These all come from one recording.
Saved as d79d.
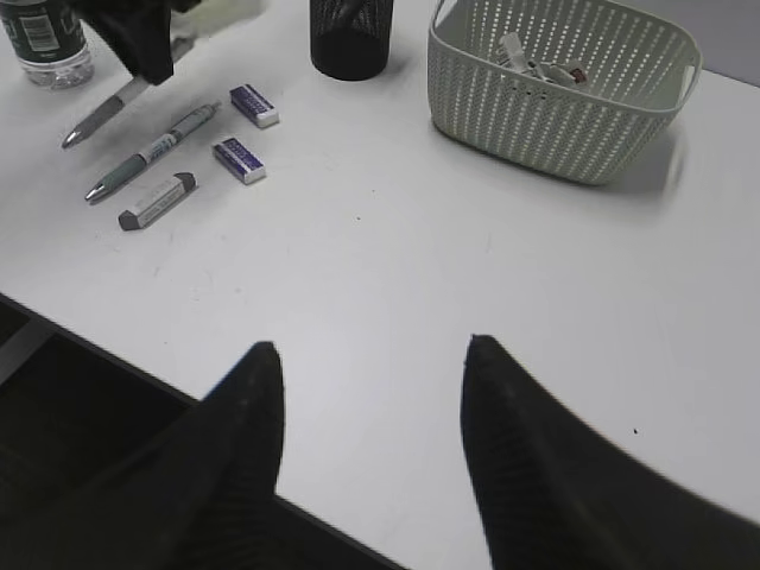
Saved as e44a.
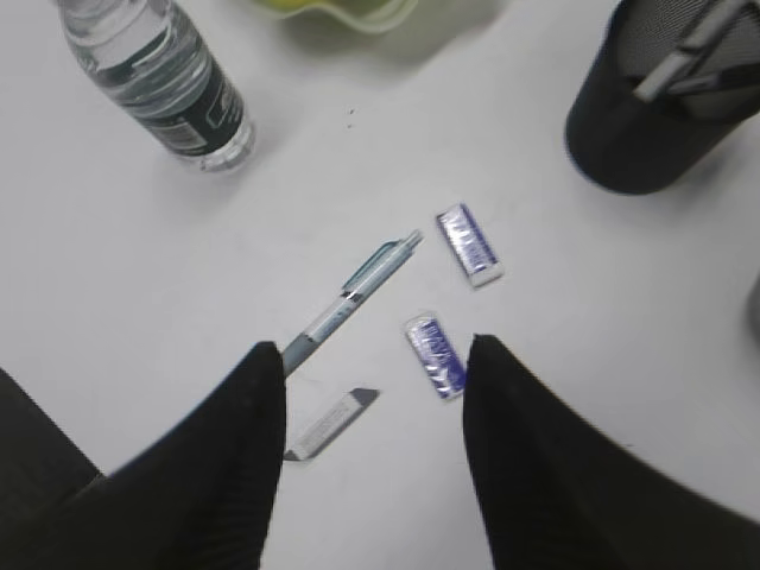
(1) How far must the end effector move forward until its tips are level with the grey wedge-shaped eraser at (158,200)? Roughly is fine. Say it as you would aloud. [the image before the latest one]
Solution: thirty-one centimetres
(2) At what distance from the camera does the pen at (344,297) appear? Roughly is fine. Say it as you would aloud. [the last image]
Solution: thirty-six centimetres
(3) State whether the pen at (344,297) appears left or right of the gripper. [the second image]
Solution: left
